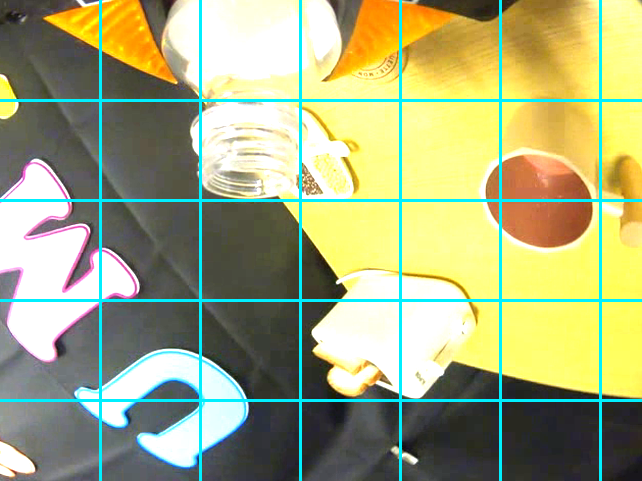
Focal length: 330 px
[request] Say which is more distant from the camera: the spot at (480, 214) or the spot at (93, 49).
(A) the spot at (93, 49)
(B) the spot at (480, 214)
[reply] (A)
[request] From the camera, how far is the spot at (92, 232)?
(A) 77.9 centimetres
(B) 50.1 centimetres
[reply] (B)
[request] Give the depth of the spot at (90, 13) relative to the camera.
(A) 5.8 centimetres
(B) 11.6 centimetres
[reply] (A)
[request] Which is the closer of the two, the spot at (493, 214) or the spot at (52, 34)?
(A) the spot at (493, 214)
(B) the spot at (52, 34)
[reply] (A)
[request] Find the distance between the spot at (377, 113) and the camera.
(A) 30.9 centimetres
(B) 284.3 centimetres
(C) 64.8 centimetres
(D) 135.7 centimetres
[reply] (A)
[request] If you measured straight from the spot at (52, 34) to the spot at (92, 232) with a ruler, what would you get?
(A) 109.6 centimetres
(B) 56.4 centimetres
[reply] (B)
